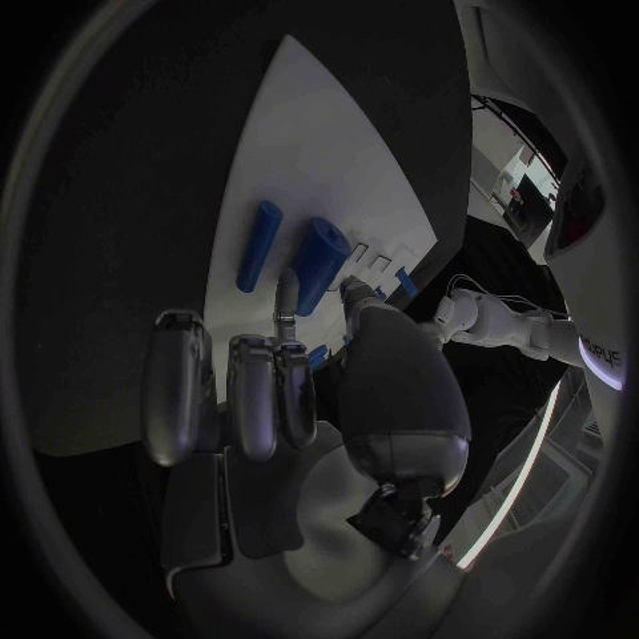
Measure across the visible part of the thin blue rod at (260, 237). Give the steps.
Actual size ≈ 4.9 cm
Opposite edges: (241, 291), (273, 204)
Size in pixels = sqrt((273 - 241)^2 + (291 - 204)^2) = 93 px
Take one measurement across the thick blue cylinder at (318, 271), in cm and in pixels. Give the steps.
Actual size ≈ 2.9 cm
Opposite edges: (295, 256), (332, 280)
Size in pixels = sqrt((332 - 295)^2 + (280 - 256)^2) = 44 px
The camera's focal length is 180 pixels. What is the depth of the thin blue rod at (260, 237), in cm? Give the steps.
Depth = focal length * actual size / size in pixels = 180 * 4.9 / 93 = 9.5 cm
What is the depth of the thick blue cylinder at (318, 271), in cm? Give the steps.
Depth = focal length * actual size / size in pixels = 180 * 2.9 / 44 = 11.9 cm
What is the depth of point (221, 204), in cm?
8.1
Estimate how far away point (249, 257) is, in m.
0.099
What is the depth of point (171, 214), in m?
0.069
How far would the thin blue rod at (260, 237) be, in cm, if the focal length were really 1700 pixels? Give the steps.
Depth = focal length * actual size / size in pixels = 1700 * 4.9 / 93 = 89.6 cm
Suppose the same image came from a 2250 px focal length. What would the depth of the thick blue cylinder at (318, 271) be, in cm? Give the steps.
Depth = focal length * actual size / size in pixels = 2250 * 2.9 / 44 = 148.3 cm
